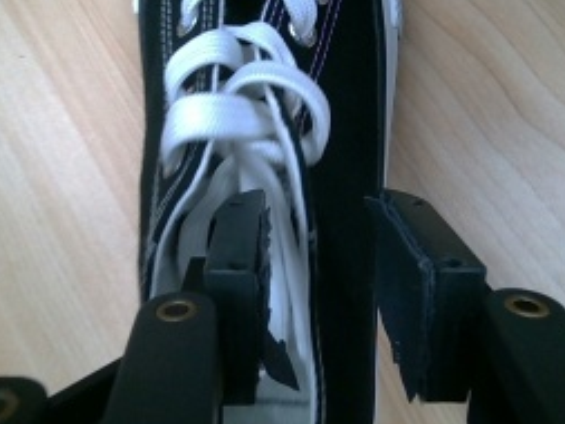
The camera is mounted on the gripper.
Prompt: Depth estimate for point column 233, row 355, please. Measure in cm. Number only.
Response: 7.4

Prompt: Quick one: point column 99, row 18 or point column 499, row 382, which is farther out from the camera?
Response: point column 99, row 18

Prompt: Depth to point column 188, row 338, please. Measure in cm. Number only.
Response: 6.3

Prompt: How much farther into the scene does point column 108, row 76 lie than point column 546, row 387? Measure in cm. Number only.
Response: 13.6

